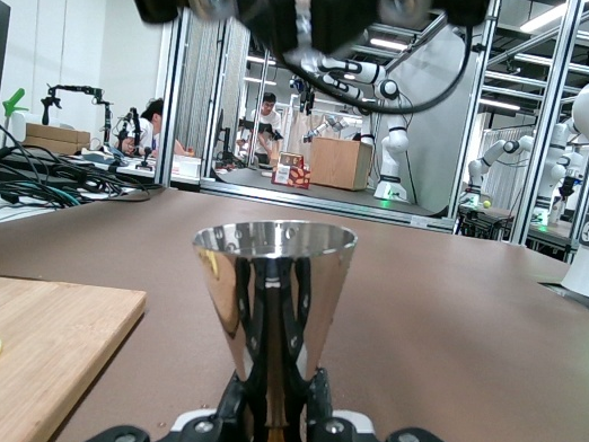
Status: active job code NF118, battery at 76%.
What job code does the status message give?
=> NF118
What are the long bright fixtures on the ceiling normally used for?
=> Lighting the room
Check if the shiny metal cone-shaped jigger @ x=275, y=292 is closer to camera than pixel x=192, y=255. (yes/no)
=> Yes
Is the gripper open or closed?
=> The gripper is closed around a shiny metal cup.
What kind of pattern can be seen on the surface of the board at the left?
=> Light wood grain
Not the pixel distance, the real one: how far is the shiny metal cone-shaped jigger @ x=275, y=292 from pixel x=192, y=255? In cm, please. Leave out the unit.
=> 55.9
